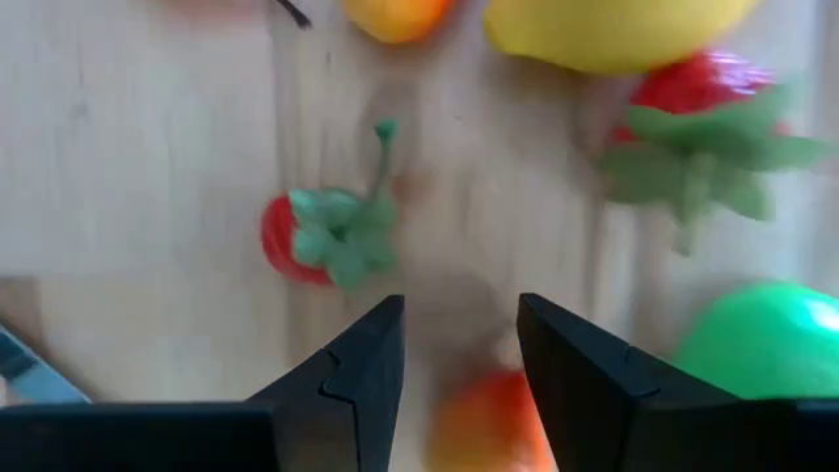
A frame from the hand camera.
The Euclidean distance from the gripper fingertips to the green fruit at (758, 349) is 2.8 inches.
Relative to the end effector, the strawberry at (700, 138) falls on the right.
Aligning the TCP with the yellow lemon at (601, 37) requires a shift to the right.
